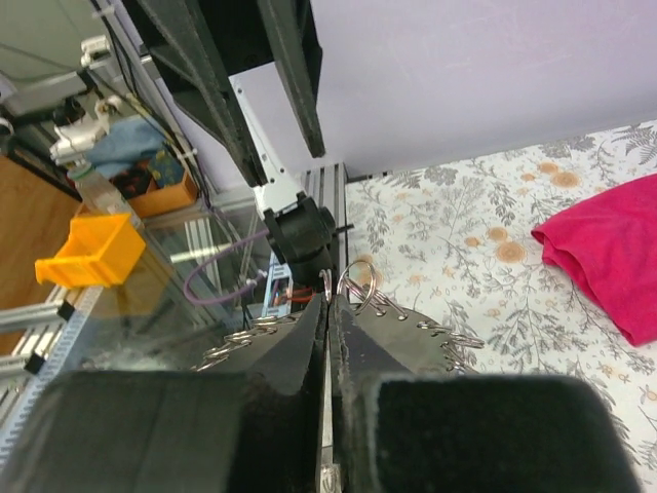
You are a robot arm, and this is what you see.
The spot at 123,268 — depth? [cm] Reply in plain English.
Looks like 73.8 centimetres.
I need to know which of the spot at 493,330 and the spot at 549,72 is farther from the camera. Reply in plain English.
I'd go with the spot at 549,72.
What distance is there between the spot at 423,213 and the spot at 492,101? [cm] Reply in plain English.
I'd say 26.6 centimetres.
